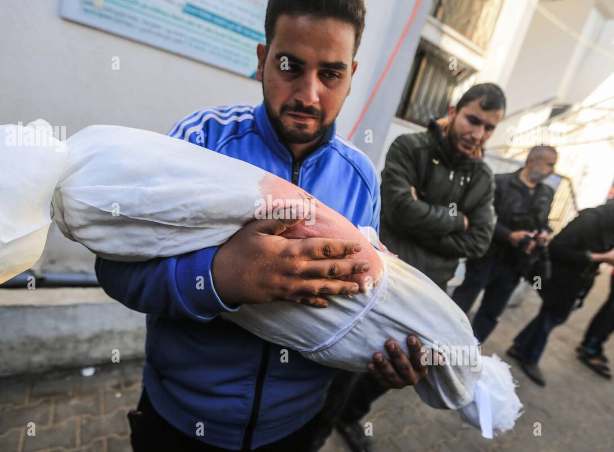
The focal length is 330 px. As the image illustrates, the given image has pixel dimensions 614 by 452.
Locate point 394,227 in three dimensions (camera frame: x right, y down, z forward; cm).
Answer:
(61, 1, 240)

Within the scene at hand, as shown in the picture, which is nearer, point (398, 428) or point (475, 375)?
point (475, 375)

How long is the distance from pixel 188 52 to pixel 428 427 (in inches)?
141

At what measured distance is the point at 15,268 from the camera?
0.75m

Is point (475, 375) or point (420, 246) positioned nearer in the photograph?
point (475, 375)

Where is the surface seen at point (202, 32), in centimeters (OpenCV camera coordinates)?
(-76, -140, 241)

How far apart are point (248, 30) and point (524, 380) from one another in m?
4.55

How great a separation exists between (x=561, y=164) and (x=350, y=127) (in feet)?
6.21

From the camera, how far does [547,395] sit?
3696 mm

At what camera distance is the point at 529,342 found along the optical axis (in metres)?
4.03

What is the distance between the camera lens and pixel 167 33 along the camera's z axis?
228 cm

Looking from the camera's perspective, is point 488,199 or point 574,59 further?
point 574,59

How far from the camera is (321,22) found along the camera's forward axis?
110 cm

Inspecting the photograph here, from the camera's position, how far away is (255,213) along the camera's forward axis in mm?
842

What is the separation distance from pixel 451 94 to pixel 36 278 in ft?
18.5

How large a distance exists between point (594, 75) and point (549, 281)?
7.74 ft

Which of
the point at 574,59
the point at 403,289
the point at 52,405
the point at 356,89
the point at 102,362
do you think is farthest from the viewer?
the point at 574,59

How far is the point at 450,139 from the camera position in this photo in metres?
2.37

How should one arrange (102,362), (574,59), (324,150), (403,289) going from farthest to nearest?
1. (574,59)
2. (102,362)
3. (324,150)
4. (403,289)

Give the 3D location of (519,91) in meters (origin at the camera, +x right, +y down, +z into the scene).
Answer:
(5.65, -3.58, 9.45)

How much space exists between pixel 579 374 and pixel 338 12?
16.7 feet

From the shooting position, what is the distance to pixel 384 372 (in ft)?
3.52

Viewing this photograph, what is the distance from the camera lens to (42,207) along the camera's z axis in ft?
2.53
